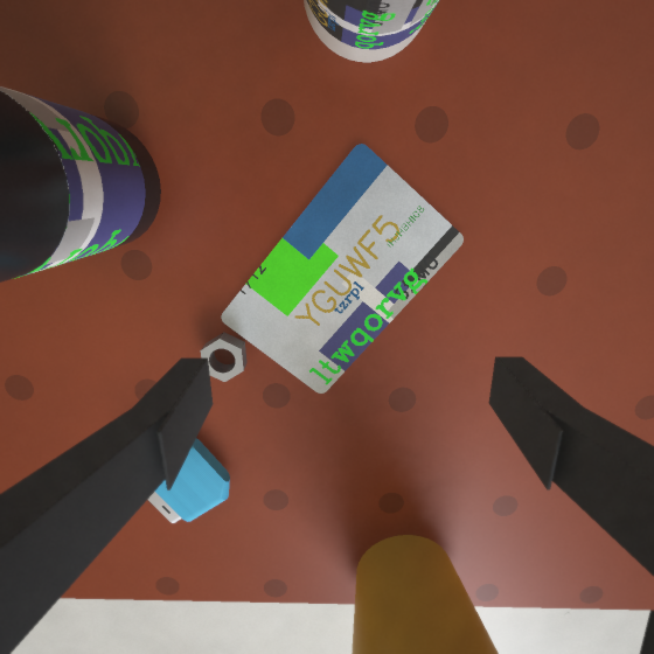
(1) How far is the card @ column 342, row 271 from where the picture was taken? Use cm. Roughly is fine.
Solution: Around 17 cm.
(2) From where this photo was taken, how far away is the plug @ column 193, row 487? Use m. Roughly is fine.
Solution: Approximately 0.19 m.
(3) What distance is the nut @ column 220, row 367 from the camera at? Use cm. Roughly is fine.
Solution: Somewhere near 18 cm.
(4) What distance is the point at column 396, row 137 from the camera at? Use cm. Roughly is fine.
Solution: The depth is 15 cm.
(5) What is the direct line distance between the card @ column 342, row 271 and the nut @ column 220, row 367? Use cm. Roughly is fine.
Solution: It's about 6 cm.
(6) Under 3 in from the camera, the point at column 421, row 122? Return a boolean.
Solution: False
